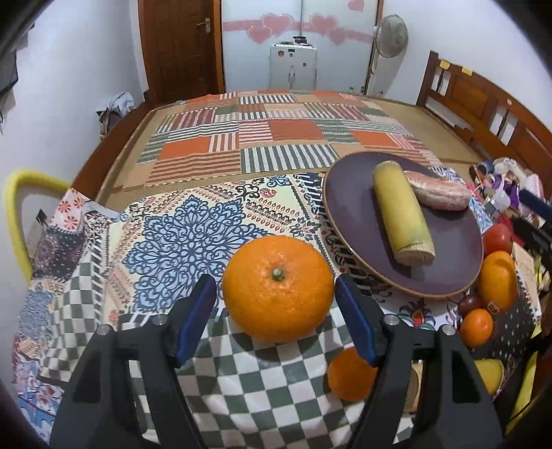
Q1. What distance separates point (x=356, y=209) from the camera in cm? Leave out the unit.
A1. 19.0

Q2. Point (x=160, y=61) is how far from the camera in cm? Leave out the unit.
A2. 161.2

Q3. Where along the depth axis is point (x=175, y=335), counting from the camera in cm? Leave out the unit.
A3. 6.6

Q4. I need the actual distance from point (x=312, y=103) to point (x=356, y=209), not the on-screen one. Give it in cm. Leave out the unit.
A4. 92.3

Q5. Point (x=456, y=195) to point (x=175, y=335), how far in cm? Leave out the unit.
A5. 27.2

